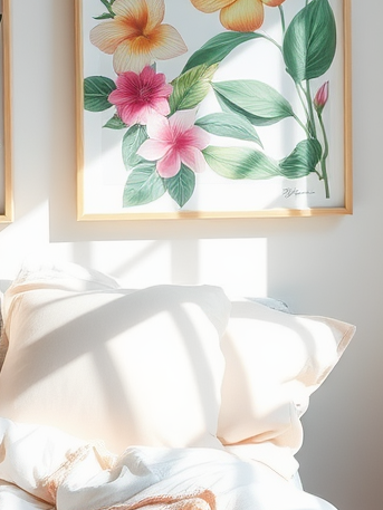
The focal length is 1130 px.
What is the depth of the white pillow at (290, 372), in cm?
234.2
